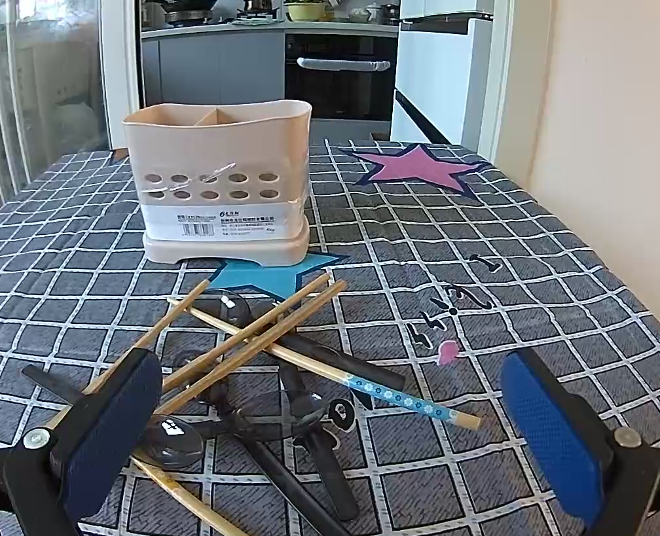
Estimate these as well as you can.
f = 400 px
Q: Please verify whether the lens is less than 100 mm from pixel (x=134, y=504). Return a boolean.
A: False
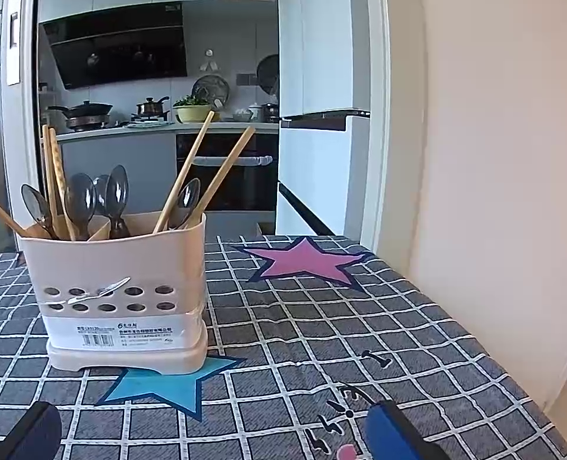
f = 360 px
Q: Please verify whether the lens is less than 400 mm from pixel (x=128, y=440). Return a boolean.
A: True
